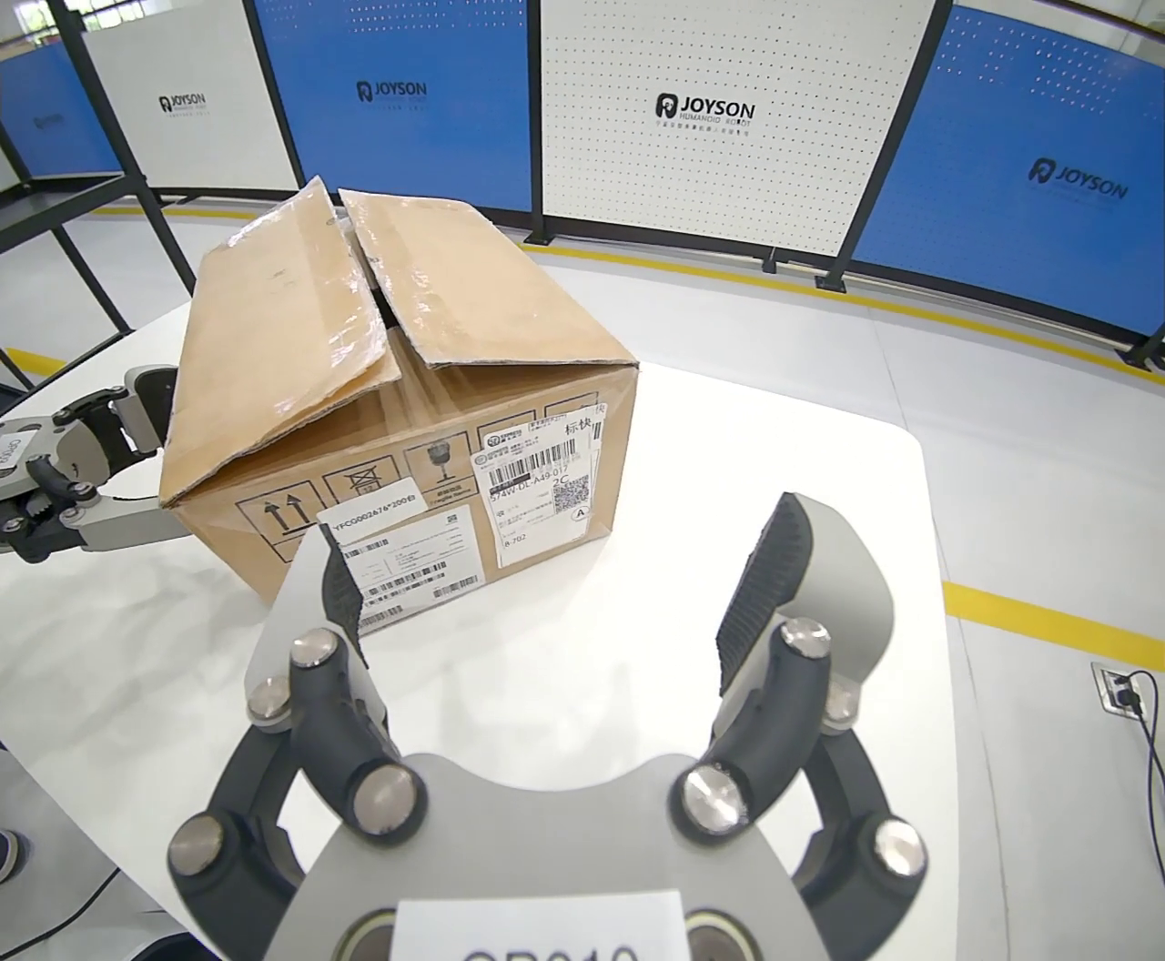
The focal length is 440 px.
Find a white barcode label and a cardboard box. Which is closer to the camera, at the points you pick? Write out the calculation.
White barcode label: pixel (535, 471), depth ≈ 27.3 cm
Cardboard box: pixel (459, 445), depth ≈ 23.1 cm
Compare the depths: 23.1 < 27.3
Closer: cardboard box
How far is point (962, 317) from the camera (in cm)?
184.2
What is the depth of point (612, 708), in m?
0.289
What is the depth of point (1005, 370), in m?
1.590
